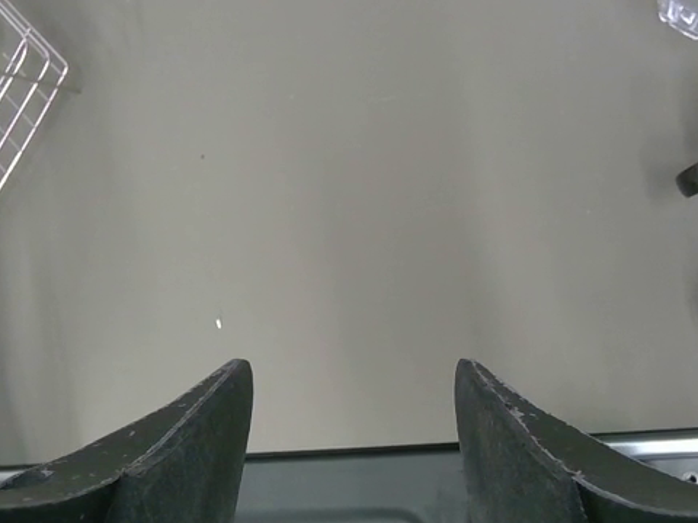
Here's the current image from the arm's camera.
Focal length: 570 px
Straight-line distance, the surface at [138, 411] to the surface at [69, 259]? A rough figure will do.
around 169 mm
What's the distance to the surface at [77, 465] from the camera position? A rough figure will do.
around 79 mm
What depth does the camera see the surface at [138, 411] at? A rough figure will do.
around 546 mm
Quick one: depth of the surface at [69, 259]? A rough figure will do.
around 577 mm
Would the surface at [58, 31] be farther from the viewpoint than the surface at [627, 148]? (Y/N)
Y
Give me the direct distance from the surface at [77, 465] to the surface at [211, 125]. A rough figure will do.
around 465 mm
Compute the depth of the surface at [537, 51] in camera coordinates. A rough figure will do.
around 408 mm
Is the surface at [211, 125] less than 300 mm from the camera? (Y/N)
N
